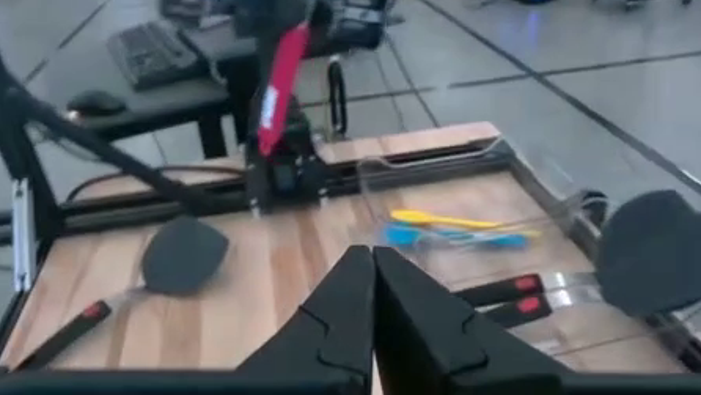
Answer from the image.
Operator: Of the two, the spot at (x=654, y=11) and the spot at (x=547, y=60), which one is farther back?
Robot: The spot at (x=654, y=11) is the more distant one.
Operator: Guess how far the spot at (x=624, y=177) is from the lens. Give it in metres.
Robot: Maybe 2.43 m.
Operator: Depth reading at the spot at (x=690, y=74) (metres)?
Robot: It's 3.37 m away.
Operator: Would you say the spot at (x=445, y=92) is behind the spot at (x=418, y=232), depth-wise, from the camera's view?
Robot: Yes.
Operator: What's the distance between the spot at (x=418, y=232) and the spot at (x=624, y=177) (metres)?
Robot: I get 2.09 m.
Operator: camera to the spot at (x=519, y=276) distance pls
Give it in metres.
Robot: 0.59 m, roughly.
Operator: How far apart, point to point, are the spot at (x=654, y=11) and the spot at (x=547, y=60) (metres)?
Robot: About 1.64 m apart.
